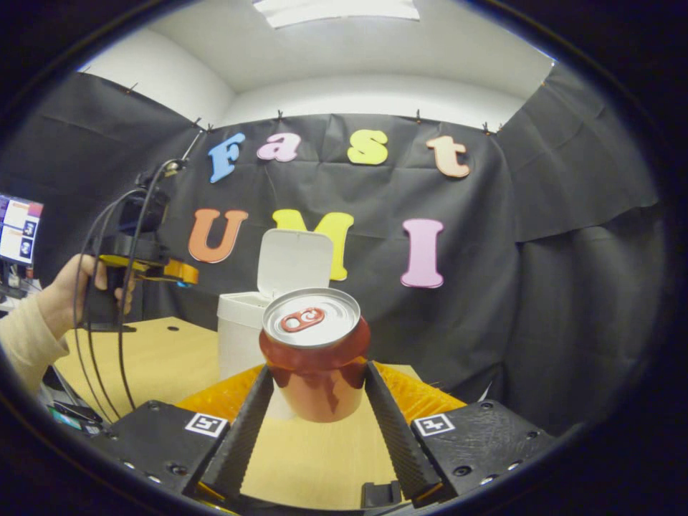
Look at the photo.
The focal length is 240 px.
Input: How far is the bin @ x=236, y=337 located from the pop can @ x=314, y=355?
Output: The distance is about 0.343 metres.
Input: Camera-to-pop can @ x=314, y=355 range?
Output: That's 0.098 metres.
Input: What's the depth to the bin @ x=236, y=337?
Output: Estimated at 0.366 metres.
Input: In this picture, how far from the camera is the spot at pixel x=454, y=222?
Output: It's 0.847 metres away.
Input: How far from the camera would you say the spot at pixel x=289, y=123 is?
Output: It's 1.083 metres away.
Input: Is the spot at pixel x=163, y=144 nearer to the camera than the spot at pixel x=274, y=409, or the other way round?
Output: Looks like the spot at pixel x=274, y=409.
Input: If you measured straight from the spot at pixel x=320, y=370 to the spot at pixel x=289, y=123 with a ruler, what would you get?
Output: roughly 1.393 metres
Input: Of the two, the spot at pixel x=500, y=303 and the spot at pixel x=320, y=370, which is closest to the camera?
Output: The spot at pixel x=320, y=370 is the nearer one.
